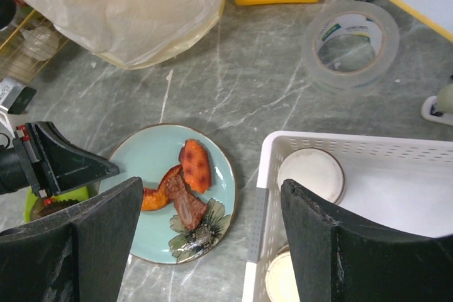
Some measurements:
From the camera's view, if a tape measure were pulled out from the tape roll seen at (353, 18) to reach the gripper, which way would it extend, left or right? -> left
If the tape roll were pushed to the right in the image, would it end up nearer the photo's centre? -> no
